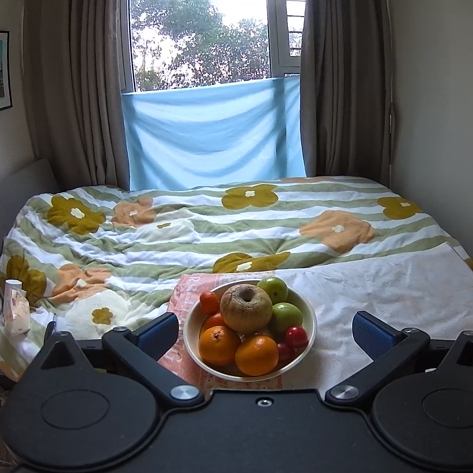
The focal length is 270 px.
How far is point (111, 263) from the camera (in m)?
0.920
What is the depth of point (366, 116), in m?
1.385
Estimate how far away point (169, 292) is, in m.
0.769
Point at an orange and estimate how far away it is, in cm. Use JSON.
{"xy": [257, 353], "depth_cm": 31.9}
